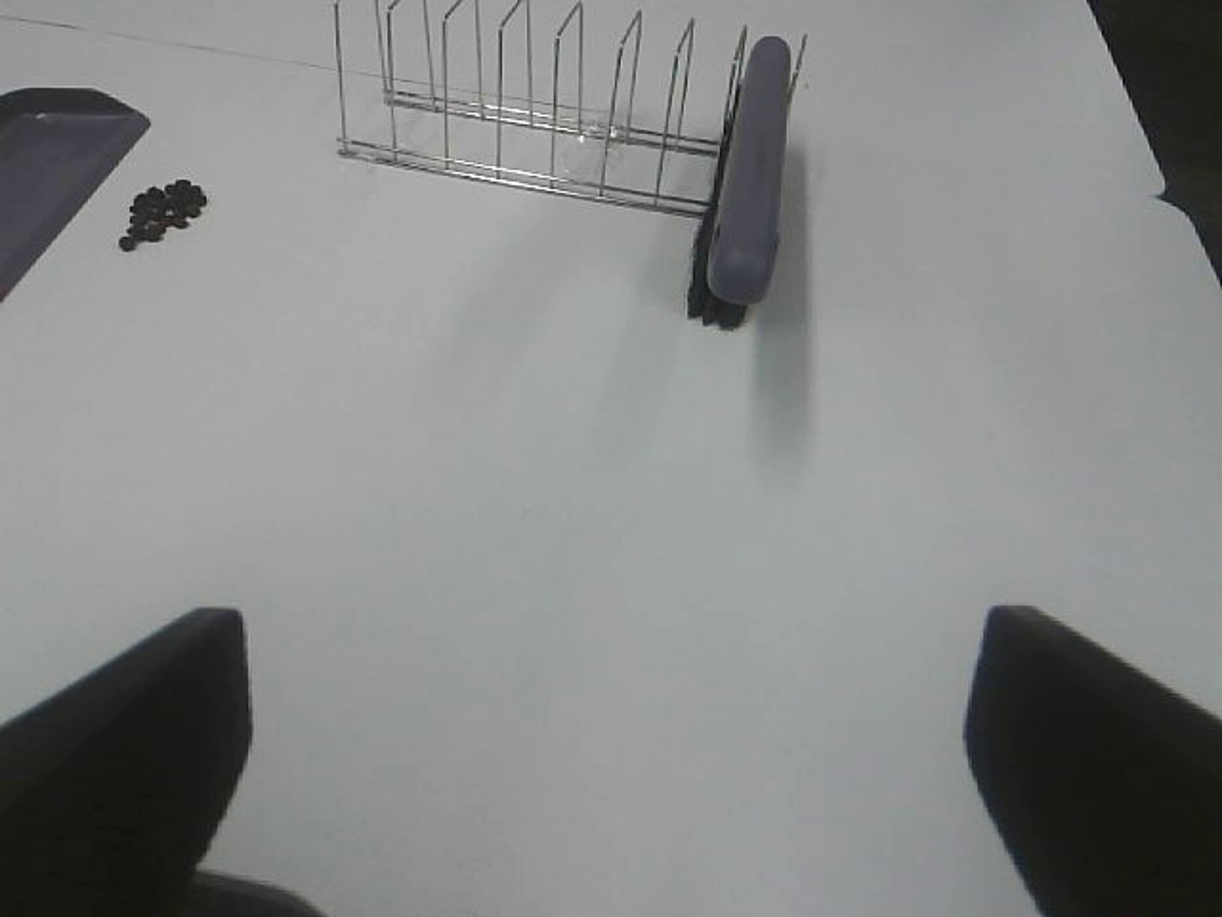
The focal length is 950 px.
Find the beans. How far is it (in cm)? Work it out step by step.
Location: (165, 211)
Edge pixels: (126, 230), (201, 189)
Span in the image = sqrt((201 - 126)^2 + (230 - 189)^2) = 85 px
Actual span ≈ 5.4 cm
Distance from the camera = focal length * actual span / span in the image = 950 * 5.4 / 85 = 60.4 cm
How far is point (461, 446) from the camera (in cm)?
48.2
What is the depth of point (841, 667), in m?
0.41
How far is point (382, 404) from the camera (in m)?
0.50
